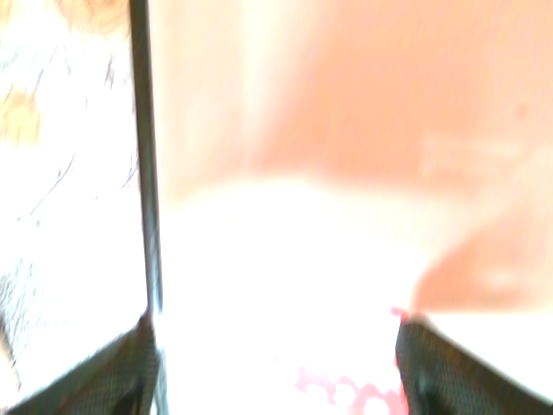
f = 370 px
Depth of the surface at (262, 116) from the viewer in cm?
9.7 centimetres

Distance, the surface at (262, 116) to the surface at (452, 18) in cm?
4.9 centimetres

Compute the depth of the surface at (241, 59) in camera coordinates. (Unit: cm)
9.4 centimetres

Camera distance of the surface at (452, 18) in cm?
8.2 centimetres

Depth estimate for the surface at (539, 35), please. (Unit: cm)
7.9 centimetres

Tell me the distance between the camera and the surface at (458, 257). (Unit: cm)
9.7 centimetres

